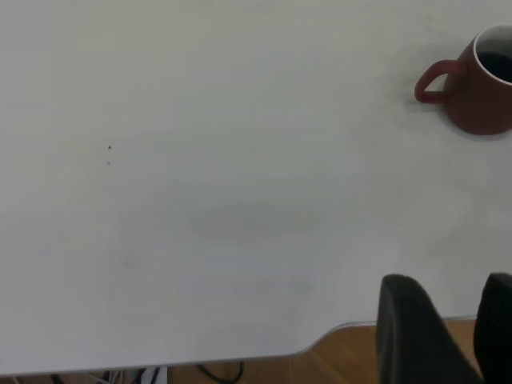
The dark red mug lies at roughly 19.9 inches from the camera.
